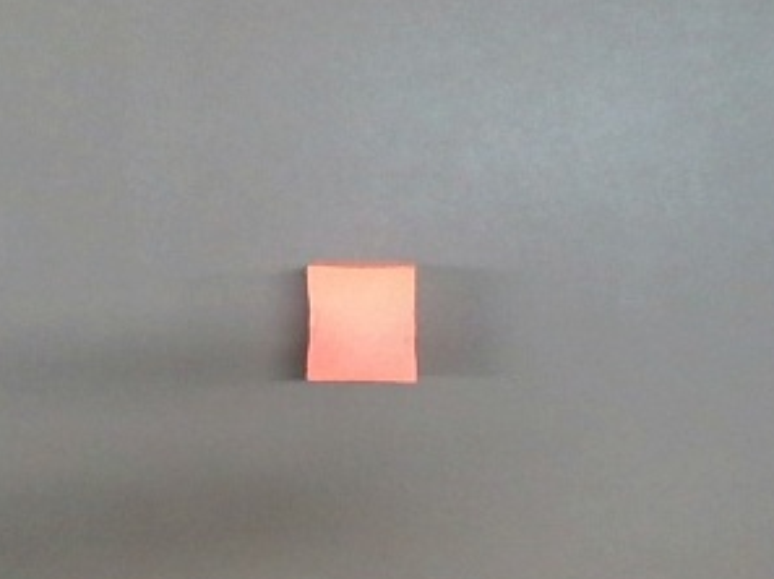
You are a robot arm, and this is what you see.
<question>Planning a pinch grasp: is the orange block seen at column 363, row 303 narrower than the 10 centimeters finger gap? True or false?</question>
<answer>True</answer>
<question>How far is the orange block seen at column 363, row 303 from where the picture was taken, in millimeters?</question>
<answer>546 millimeters</answer>
